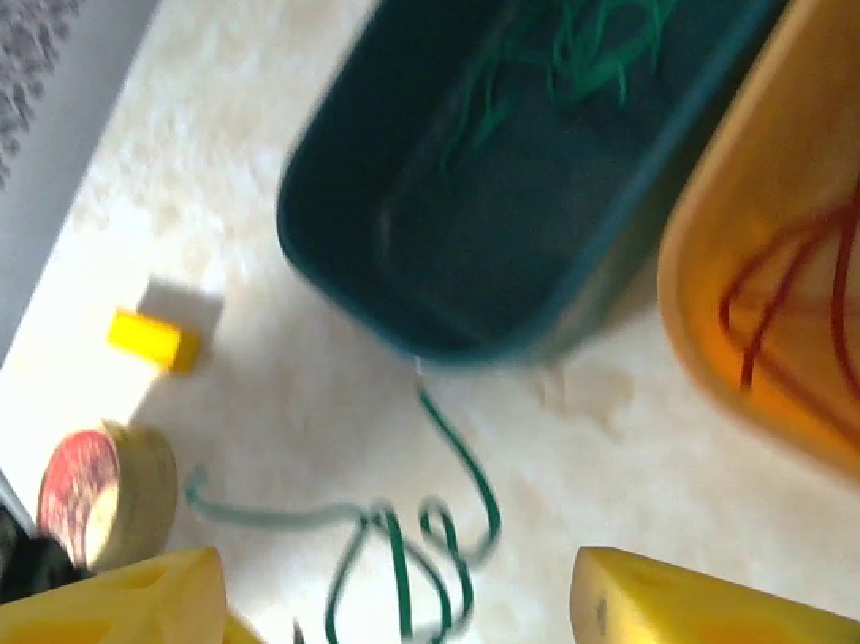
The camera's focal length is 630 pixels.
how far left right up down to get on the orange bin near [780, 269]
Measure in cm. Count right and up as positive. (14, 0)
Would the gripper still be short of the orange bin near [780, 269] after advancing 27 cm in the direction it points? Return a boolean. False
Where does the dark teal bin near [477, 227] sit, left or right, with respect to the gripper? right
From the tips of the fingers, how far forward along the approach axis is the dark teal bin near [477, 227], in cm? 23
